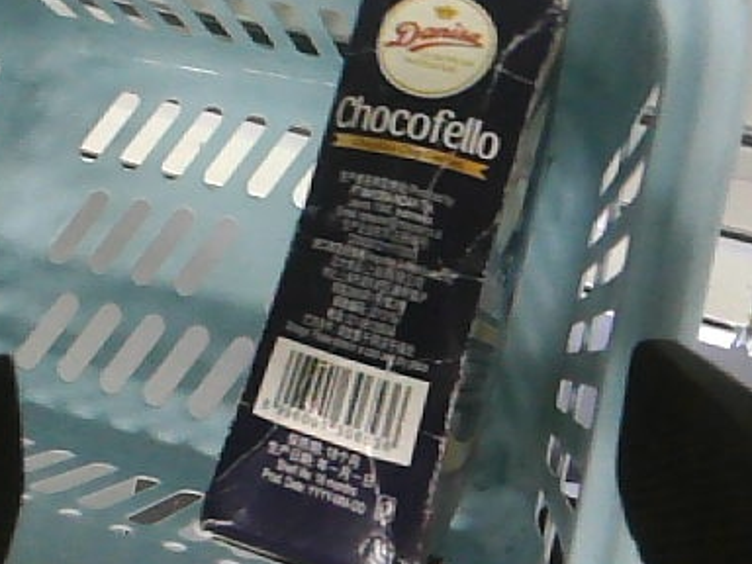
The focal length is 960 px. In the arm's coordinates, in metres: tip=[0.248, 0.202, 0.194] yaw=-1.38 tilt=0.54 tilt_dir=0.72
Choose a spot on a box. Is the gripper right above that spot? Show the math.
Box: pixel (406, 267)
Spot straight below the gripper: (398, 374)
Offset right in the picture ~ 0.001 m
Offset up in the picture ~ 0.019 m
Picture right, in the arm's axes = (cos(yaw), sin(yaw)) = (cos(-1.38), sin(-1.38)) = (0.190, -0.982)
Picture up, in the arm's axes = (-sin(yaw), cos(yaw)) = (0.982, 0.190)
Move = offset right * picture right + offset up * picture up = 0.001 * (0.190, -0.982) + 0.019 * (0.982, 0.190) = (0.019, 0.003) m
Goal = tip + move = (0.248, 0.202) + (0.019, 0.003) = (0.267, 0.205) m
Length of the move = sqrt(0.019**2 + 0.003**2) = 0.019 m
Lined up (within 0.02 m)? 0.019 < 0.02, so yes
